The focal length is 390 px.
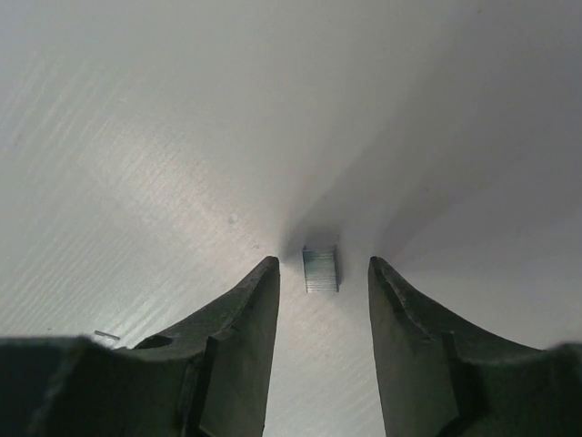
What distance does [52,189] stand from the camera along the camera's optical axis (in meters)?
0.17

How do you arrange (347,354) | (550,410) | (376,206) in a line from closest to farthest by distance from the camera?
(550,410) → (376,206) → (347,354)

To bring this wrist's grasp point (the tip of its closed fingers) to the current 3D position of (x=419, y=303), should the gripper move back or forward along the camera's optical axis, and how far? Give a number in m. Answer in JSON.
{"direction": "back", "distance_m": 0.054}

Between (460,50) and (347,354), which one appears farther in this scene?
(347,354)

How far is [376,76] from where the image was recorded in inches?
5.07

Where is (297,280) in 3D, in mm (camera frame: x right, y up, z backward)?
(3, -25, -160)

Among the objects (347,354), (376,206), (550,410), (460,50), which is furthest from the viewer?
(347,354)

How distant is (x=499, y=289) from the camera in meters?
0.14

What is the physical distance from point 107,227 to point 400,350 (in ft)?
0.45

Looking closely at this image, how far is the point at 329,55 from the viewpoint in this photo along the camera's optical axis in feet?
0.43

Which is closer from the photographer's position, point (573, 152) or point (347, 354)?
point (573, 152)

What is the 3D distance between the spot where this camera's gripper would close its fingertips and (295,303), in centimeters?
2.6

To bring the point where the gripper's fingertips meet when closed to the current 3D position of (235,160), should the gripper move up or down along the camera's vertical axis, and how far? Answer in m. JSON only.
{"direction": "up", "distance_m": 0.039}

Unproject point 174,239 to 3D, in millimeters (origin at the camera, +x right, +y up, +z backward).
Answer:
(-48, -9, -166)

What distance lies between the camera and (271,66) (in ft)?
0.44

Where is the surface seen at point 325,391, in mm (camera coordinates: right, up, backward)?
(16, -78, -175)

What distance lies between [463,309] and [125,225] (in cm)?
14.2

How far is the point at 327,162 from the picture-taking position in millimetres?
142

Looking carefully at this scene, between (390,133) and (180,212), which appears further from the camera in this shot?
(180,212)

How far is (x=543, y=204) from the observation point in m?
0.13

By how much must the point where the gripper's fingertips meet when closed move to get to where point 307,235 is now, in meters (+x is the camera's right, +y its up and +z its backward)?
(-0.006, 0.011, -0.004)

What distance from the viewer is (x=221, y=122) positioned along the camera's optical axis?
0.15 metres

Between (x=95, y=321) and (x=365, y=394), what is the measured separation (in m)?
0.13

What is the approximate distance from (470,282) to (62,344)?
0.14 metres

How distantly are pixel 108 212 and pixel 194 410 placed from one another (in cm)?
13.0

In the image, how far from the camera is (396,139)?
13.4cm

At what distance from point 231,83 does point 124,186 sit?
62 mm
